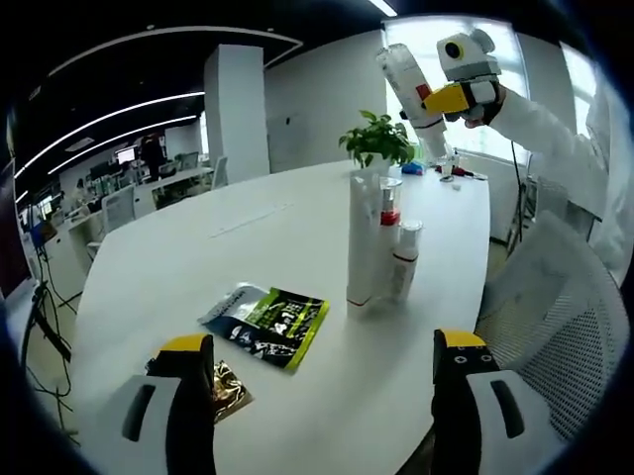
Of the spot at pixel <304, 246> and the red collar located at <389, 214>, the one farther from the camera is the spot at pixel <304, 246>.
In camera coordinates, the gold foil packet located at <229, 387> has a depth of 17 cm.
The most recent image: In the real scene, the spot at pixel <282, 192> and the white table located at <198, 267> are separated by 54 cm, point to point.
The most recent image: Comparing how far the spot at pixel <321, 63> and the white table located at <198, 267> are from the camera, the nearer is the white table located at <198, 267>.
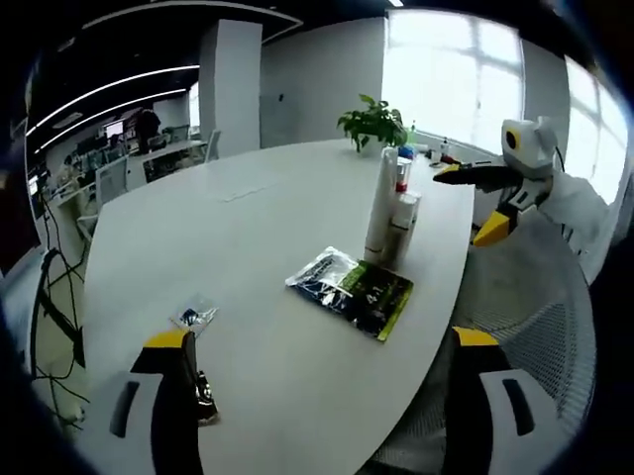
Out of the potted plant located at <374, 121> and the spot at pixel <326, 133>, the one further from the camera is the spot at pixel <326, 133>.
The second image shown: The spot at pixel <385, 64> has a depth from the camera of 188 cm.
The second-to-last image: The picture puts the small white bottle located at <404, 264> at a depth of 24 cm.
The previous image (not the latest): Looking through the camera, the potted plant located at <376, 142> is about 91 cm away.
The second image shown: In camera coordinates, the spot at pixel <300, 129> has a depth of 303 cm.
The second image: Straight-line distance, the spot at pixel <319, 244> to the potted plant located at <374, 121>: 87 cm.
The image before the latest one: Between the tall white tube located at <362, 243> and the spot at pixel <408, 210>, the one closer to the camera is the tall white tube located at <362, 243>.
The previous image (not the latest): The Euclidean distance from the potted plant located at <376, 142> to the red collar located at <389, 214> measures 83 cm.
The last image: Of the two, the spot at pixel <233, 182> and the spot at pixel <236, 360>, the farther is the spot at pixel <233, 182>.
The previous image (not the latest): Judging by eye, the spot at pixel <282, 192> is 84 cm from the camera.
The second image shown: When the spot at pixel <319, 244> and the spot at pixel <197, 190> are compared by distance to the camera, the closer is the spot at pixel <319, 244>.
